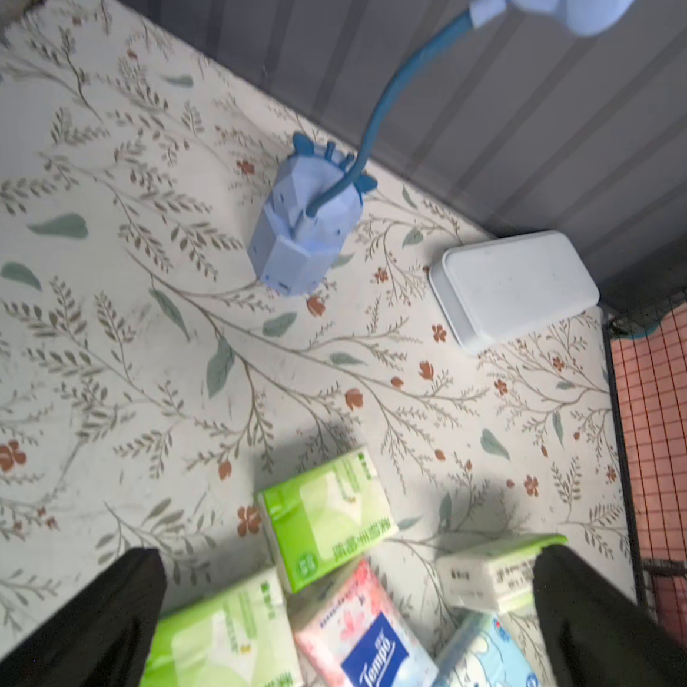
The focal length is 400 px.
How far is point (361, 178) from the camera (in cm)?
23.6
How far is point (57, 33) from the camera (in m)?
0.309
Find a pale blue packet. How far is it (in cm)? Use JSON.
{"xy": [481, 664], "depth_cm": 23.2}
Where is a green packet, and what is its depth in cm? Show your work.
Position in the image: (328, 517)
Edge pixels: (271, 545), (385, 494)
Size in the image = sqrt((385 - 271)**2 + (545 - 494)**2) = 125 px
Physical size ~ 7.3 cm
Depth = focal length * physical size / size in the image = 400 * 7.3 / 125 = 23.4 cm
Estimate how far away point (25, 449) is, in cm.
20.6
